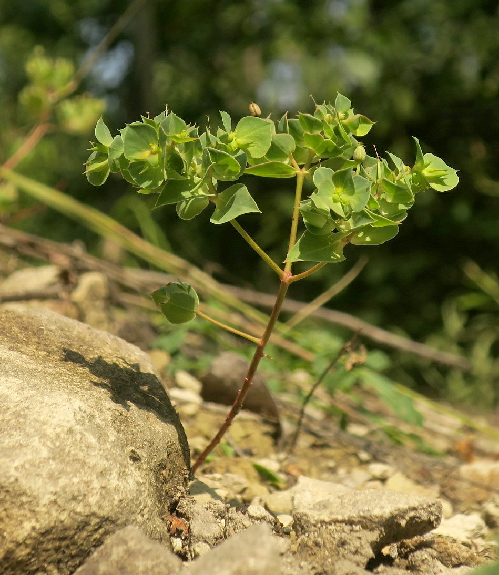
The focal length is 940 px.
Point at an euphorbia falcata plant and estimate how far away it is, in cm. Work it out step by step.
Position in the image: (275, 154)
Edge pixels: (89, 180), (451, 188)
Size in pixels = √((451 − 89)² + (188 − 180)²) = 362 px
True size ≈ 9.3 cm
Depth = focal length × true size / size in pixels = 940 × 9.3 / 362 = 24.1 cm
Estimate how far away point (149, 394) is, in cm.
26.9
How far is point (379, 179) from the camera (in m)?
0.243
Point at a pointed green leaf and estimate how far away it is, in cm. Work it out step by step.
Position in the image: (317, 248)
Edge pixels: (289, 251), (344, 245)
Size in pixels = √((344 − 289)² + (251 − 245)²) = 55 px
True size ≈ 1.4 cm
Depth = focal length × true size / size in pixels = 940 × 1.4 / 55 = 23.9 cm
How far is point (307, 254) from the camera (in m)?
0.240
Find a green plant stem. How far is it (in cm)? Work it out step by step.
Position in the image: (247, 377)
Edge pixels: (194, 472), (287, 275)
Size in pixels = √((287 − 194)² + (472 − 275)²) = 218 px
True size ≈ 6.0 cm
Depth = focal length × true size / size in pixels = 940 × 6.0 / 218 = 25.9 cm
